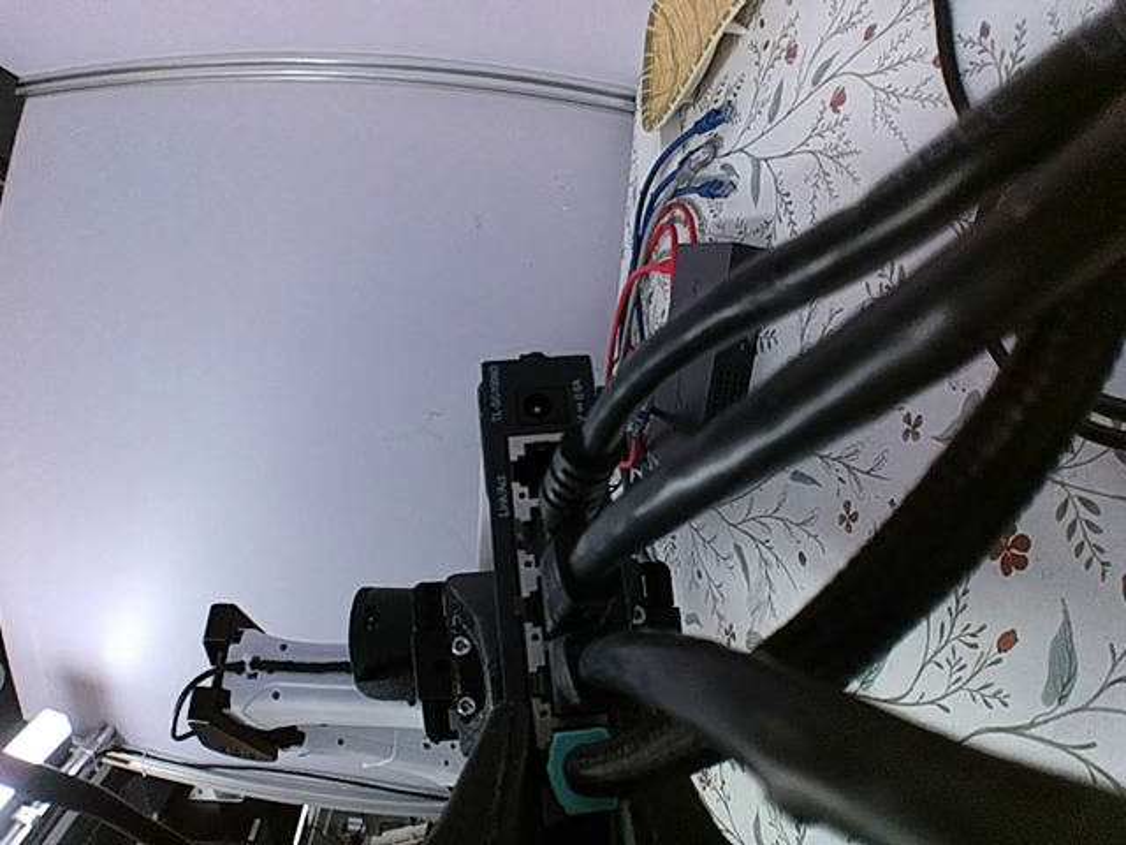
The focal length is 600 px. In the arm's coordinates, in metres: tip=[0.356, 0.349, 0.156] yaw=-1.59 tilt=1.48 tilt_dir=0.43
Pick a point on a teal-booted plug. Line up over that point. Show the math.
Teal-booted plug: at (576, 805)
Where the gripper would land: (1079, 660)
Error right in the image ≈ 0.027 m, ignoring height (the point only appears left of the landing spot because of the viewpoint)
Error up in the image ≈ -0.015 m
Image right, in the arm's axes = (cos(yaw), sin(yaw)) = (cos(-1.59), sin(-1.59)) = (-0.019, -1.000)
Image up, in the arm's axes = (-sin(yaw), cos(yaw)) = (1.000, -0.019)
Move = error right × image right + error up × image up = 0.027 × (-0.019, -1.000) + (-0.015) × (1.000, -0.019) = (-0.016, -0.027) m
Target = tip + move = (0.356, 0.349) + (-0.016, -0.027) = (0.340, 0.322) m
Distance to move = √((-0.016)² + (-0.027)²) = 0.031 m
Lined up before moving (within 0.02 m)? 0.031 ≥ 0.02, so no
